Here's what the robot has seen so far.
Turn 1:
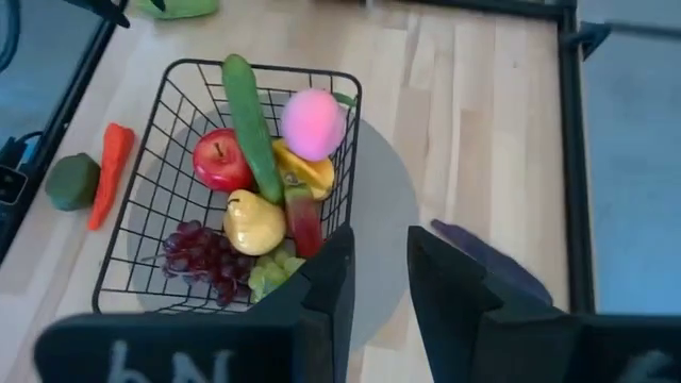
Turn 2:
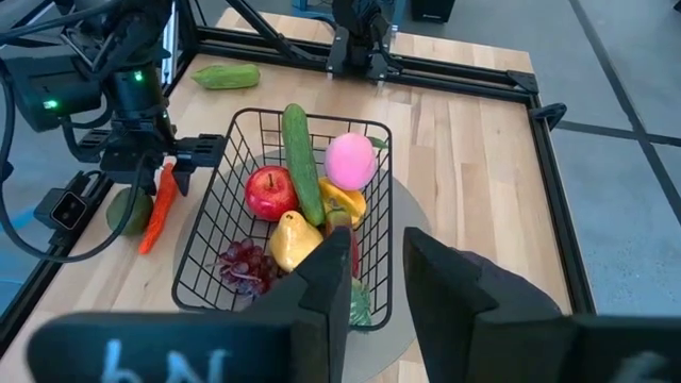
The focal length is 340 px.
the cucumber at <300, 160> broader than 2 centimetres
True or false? true
